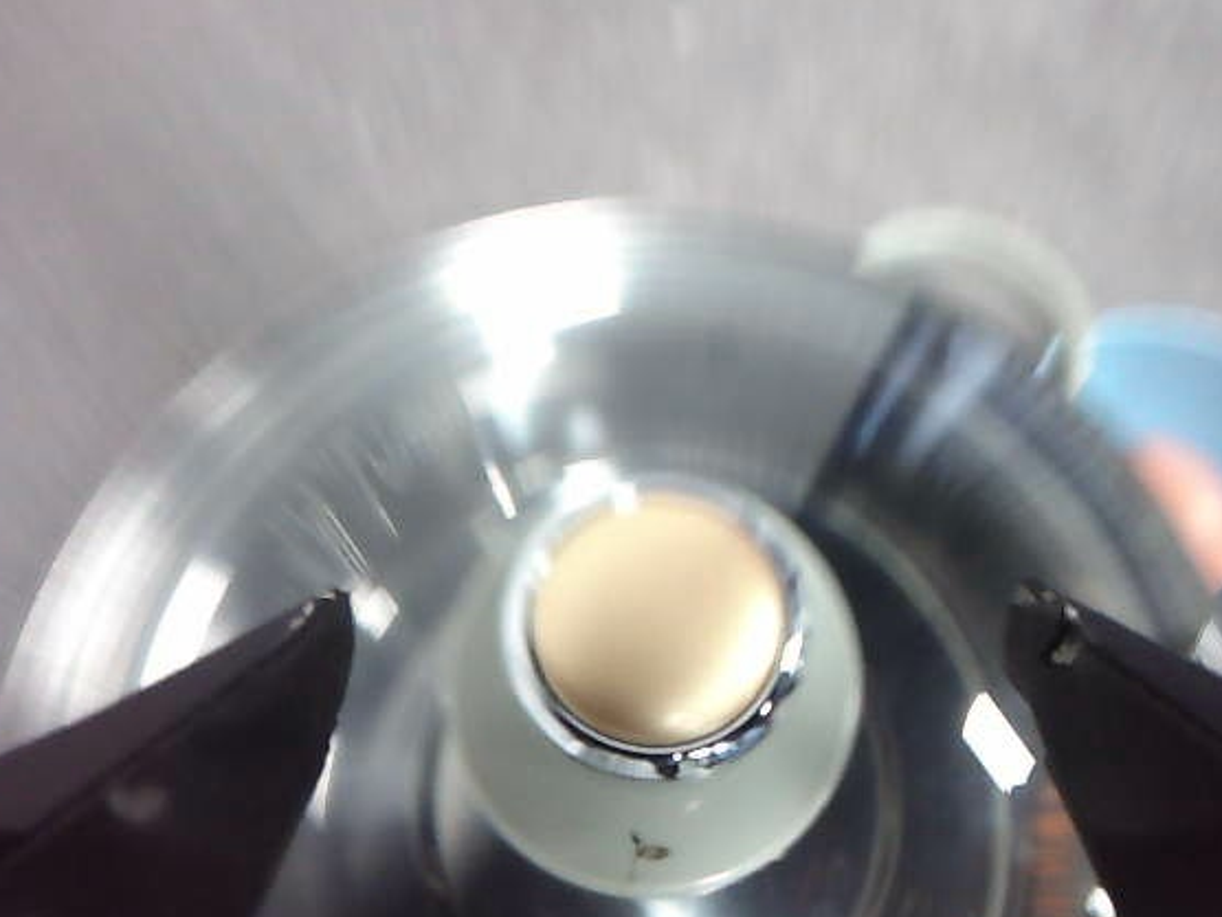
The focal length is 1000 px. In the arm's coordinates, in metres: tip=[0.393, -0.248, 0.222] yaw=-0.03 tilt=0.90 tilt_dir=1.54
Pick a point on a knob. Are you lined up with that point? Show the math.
Knob: at (662, 623)
Where the gripper would land, going straight down: (684, 654)
Error right in the picture: about -0.003 m
Error up in the picture: about 0.005 m
Picture right, in the arm's axes = (cos(yaw), sin(yaw)) = (cos(-0.03), sin(-0.03)) = (1.000, -0.030)
Picture up, in the arm's axes = (-sin(yaw), cos(yaw)) = (0.030, 1.000)
Move = error right * picture right + error up * picture up = -0.003 * (1.000, -0.030) + 0.005 * (0.030, 1.000) = (-0.003, 0.005) m
New position = tip + move = (0.393, -0.248) + (-0.003, 0.005) = (0.390, -0.243) m
Length of the move = sqrt((-0.003)^2 + 0.005^2) = 0.006 m
Lined up (within 0.02 m)? 0.006 < 0.02, so yes
